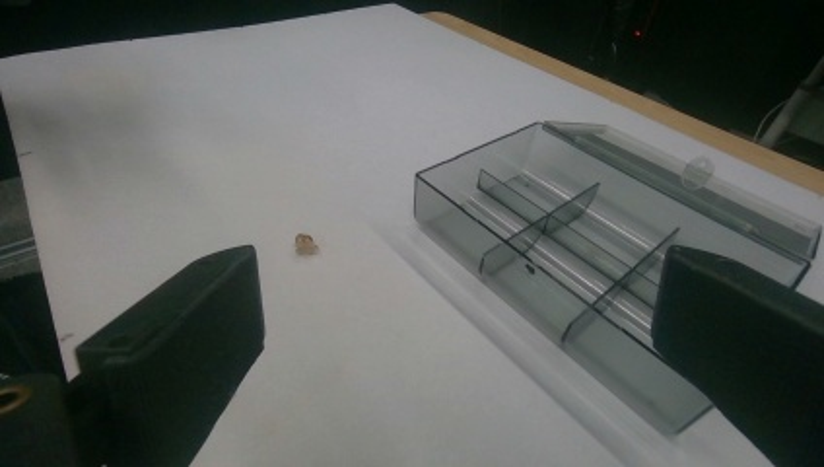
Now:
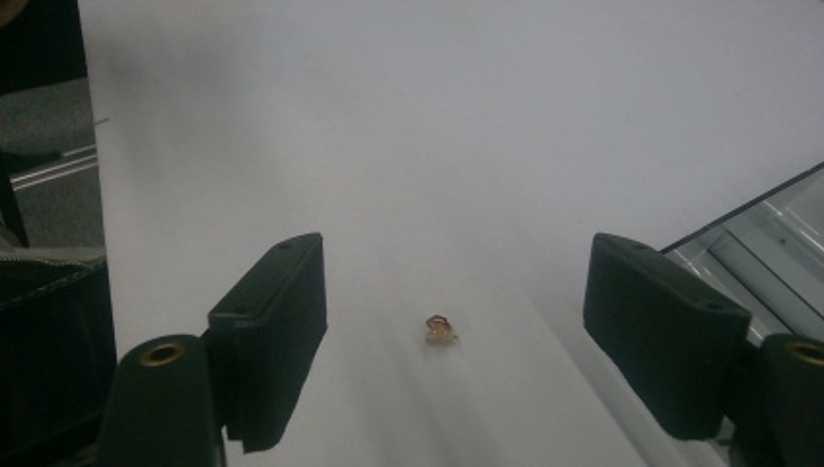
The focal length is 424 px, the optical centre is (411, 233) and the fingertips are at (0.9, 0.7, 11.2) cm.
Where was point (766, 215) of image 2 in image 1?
[517, 171]
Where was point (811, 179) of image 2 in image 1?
[530, 134]
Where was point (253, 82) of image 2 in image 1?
[161, 126]
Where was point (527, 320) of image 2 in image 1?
[368, 236]
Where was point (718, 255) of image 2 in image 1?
[490, 193]
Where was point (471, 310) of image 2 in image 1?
[328, 234]
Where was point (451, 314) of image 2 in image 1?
[313, 234]
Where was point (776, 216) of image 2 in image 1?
[524, 173]
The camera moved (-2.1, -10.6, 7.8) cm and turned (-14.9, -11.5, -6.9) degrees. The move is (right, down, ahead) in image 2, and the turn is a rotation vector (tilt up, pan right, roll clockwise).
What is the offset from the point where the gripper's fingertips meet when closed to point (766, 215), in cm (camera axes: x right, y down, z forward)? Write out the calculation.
Same point in image 1: (517, 171)
Lens distortion: small
With the camera's turn undone = (517, 171) rotated by (14.9, 11.5, 6.9) degrees = (642, 62)
Disparity in y = 62 - 215 = -153 px
Pixels from centre = 62 - 233 = -171 px
Depth = (focal length · move down - pixels from centre · move ahead) / disparity = (424 · (-10.6) - (-171) · 7.8) / (-153) = (-4494.4 - (-1333.8)) / (-153) = -3160.6 / (-153) = 20.7 cm
Right of the camera ≈ 17.6 cm
Down from the camera ≈ -0.9 cm
From the fingertips = (right, down, depth) - fingertips = (17.6, -0.9, 20.7) - (0.9, 0.7, 11.2) = (16.7, -1.6, 9.5) cm
Between the fingers? no
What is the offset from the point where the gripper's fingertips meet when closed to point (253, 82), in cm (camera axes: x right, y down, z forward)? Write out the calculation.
Same point in image 1: (161, 126)
Lens distortion: small
With the camera's turn undone = (161, 126) rotated by (14.9, 11.5, 6.9) degrees = (266, -12)
Disparity in y = -12 - 82 = -94 px
Pixels from centre = -12 - 233 = -245 px
Depth = (focal length · move down - pixels from centre · move ahead) / disparity = (424 · (-10.6) - (-245) · 7.8) / (-94) = (-4494.4 - (-1911)) / (-94) = -2583.4 / (-94) = 27.5 cm
Right of the camera = (x - centre x) · depth / focal length = (253 - 411) · 27.5 / 424 = -10.2 cm
Down from the camera = (y - centre y) · depth / focal length = (82 - 233) · 27.5 / 424 = -9.8 cm
From the fingertips = (right, down, depth) - fingertips = (-10.2, -9.8, 27.5) - (0.9, 0.7, 11.2) = (-11.1, -10.5, 16.3) cm
Between the fingers? no
